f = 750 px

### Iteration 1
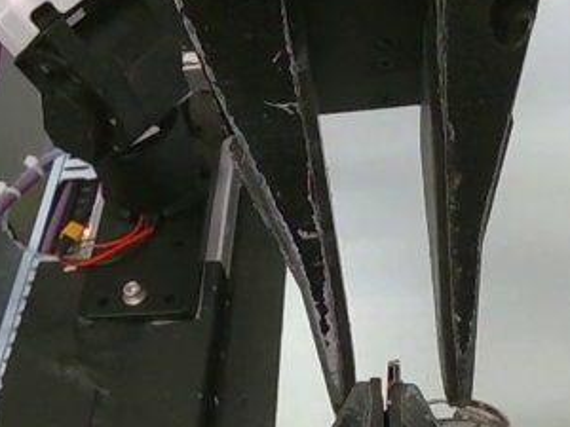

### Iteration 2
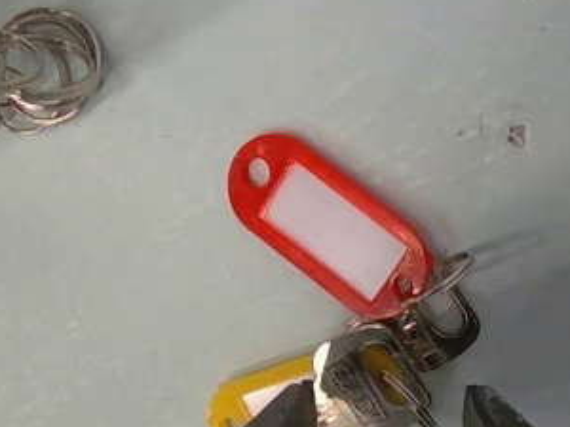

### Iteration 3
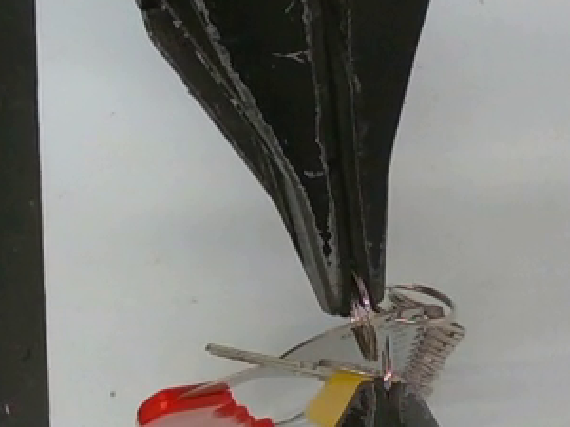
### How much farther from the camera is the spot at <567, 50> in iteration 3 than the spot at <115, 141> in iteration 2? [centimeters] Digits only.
21.2

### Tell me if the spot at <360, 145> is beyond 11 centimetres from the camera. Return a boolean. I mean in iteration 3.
True

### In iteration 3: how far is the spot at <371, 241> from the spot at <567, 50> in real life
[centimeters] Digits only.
28.4

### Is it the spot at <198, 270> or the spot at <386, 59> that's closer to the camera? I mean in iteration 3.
spot at <386, 59>

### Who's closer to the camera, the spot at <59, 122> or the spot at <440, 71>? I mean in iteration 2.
spot at <440, 71>

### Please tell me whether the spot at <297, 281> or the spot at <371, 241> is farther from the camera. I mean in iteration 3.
spot at <297, 281>

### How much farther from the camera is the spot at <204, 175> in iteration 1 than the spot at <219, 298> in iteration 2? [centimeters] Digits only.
33.0

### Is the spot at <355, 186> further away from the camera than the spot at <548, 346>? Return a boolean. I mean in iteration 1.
True

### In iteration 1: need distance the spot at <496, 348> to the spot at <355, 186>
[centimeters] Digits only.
14.8

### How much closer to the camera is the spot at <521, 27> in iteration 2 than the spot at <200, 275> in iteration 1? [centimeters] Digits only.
31.6

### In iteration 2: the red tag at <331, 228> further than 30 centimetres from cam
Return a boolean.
False

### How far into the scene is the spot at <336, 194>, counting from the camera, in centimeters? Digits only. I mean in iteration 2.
15.2

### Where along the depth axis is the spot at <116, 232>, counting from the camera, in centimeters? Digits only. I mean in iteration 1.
48.7

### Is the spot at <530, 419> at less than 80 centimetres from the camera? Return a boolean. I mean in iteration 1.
True

